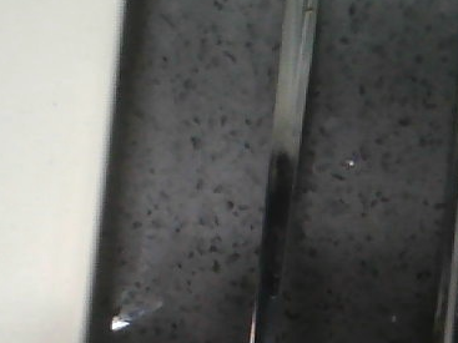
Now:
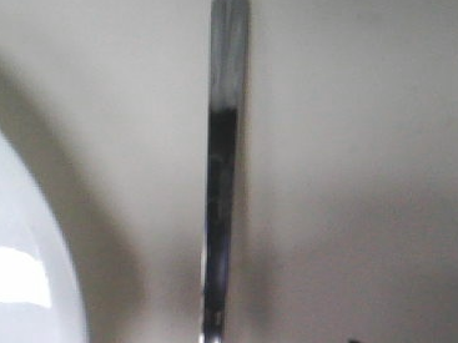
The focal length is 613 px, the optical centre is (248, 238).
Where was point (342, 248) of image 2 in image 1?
out of view
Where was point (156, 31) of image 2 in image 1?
out of view
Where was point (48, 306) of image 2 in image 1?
out of view
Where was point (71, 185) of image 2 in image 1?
out of view
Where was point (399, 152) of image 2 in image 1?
out of view
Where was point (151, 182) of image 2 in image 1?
out of view
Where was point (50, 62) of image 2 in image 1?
out of view
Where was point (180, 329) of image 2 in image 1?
out of view
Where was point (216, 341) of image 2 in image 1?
out of view
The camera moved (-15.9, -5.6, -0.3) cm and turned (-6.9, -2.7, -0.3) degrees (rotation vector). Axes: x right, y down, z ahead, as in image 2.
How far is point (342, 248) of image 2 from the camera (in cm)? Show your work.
In image 1: out of view, so can't triangulate
Depth by eye ≈ 16.9 cm
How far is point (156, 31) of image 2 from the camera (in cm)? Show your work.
In image 1: out of view, so can't triangulate
Depth by eye ≈ 16.0 cm
